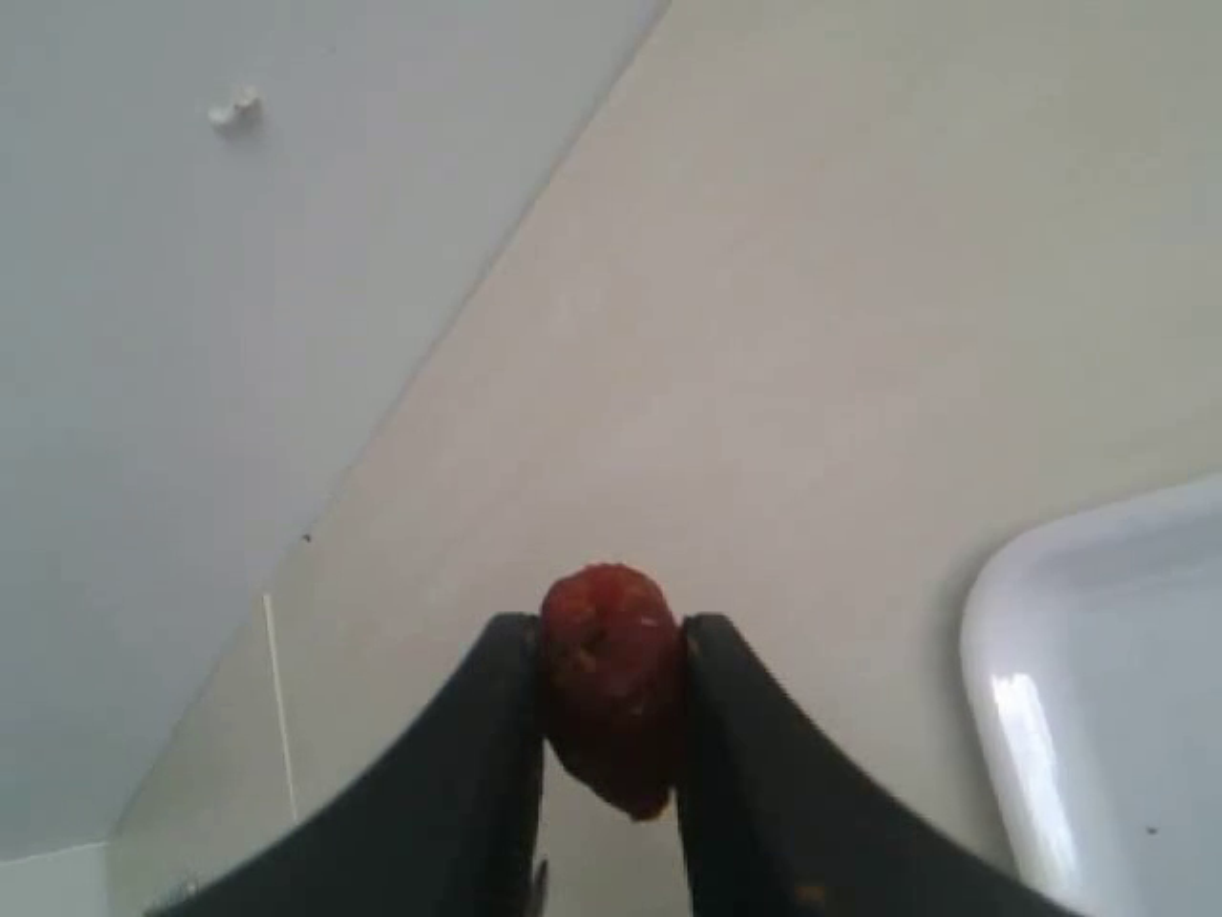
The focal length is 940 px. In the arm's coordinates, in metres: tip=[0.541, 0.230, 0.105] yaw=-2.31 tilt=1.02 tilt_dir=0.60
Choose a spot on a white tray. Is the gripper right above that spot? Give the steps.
White tray: pixel (1093, 621)
Going straight down, the gripper lands at: (1120, 541)
Offset right in the picture ≈ -0.006 m
Offset up in the picture ≈ -0.019 m
Picture right, in the arm's axes = (cos(yaw), sin(yaw)) = (cos(-2.31), sin(-2.31)) = (-0.674, -0.739)
Picture up, in the arm's axes = (-sin(yaw), cos(yaw)) = (0.739, -0.674)
Move = offset right × picture right + offset up × picture up = -0.006 × (-0.674, -0.739) + (-0.019) × (0.739, -0.674) = (-0.010, 0.017) m
Target = tip + move = (0.541, 0.230) + (-0.010, 0.017) = (0.531, 0.247) m
Length of the move = √((-0.010)² + 0.017²) = 0.01972 m
Lined up (within 0.02 m)? 0.01972 < 0.02, so yes
